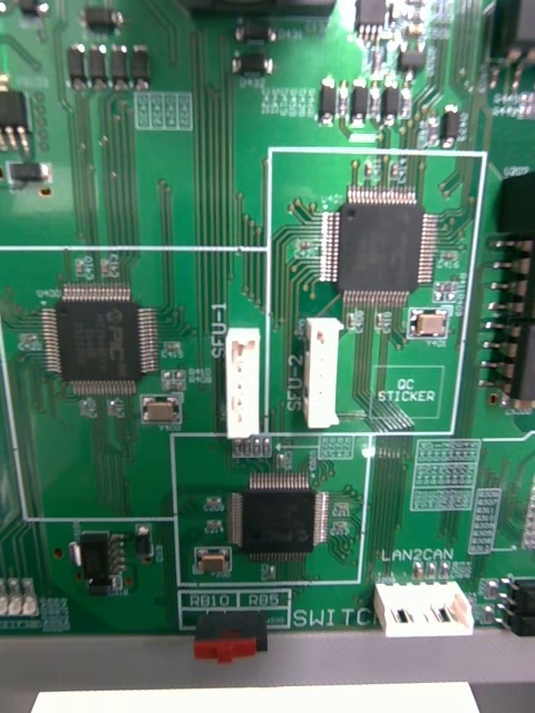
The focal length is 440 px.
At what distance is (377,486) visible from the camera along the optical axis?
0.197 feet

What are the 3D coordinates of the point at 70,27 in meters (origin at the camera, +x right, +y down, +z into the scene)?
(-0.020, -0.035, 0.046)

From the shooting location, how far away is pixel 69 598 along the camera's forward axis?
63 mm

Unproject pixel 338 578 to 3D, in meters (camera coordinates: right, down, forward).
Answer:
(0.011, 0.032, 0.064)

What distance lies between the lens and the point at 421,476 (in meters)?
0.060

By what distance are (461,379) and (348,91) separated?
0.037 meters

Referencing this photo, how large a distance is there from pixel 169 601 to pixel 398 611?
1.31 inches

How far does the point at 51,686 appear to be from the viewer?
0.065m

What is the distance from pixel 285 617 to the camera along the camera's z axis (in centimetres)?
6.5

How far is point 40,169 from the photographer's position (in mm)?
49

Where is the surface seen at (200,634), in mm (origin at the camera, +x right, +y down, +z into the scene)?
(-9, 39, 61)

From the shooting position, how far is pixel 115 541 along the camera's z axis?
61 mm

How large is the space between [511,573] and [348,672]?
2.9 centimetres

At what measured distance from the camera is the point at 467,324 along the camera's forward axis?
2.16 inches

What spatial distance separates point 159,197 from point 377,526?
0.052 metres

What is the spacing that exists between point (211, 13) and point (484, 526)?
0.073m

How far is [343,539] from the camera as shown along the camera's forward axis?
0.062 meters

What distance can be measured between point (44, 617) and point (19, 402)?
0.034 m
